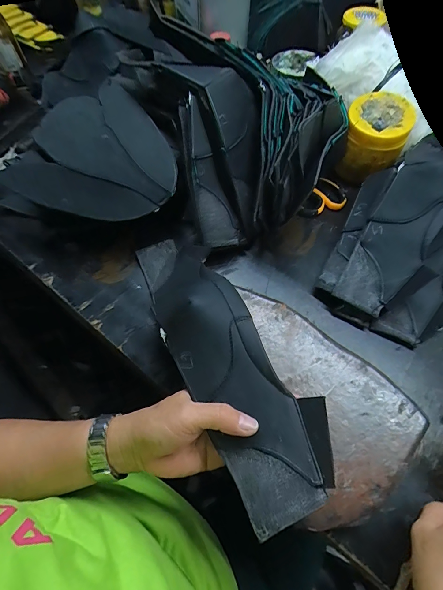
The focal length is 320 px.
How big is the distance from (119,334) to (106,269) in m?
0.104

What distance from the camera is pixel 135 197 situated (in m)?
0.423

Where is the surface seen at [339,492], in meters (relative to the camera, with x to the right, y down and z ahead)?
(0.106, 0.178, 0.284)

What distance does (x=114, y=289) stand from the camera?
16.64 inches

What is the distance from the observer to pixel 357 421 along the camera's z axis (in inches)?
12.47

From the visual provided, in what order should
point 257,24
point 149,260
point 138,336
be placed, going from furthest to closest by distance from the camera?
point 257,24
point 149,260
point 138,336

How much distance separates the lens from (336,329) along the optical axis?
390mm

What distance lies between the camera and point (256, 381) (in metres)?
0.277

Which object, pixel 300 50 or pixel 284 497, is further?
pixel 300 50

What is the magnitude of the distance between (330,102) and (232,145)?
14.9 cm

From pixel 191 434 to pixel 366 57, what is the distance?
57.3 cm

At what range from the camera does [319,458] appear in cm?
24.4

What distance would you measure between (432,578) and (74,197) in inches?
19.95

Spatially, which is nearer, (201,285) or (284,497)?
(284,497)

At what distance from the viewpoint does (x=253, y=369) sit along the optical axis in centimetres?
27.9

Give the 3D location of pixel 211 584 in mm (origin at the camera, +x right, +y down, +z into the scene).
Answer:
(-9, 271, 297)

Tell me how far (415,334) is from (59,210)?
1.602ft

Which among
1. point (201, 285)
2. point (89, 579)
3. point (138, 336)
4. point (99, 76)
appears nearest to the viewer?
point (89, 579)

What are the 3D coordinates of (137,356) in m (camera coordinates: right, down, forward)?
(-0.100, 0.074, 0.375)

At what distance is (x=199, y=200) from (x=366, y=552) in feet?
1.309

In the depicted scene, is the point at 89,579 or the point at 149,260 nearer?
the point at 89,579

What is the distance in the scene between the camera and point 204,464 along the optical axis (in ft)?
0.927

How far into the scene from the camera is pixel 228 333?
0.286 m
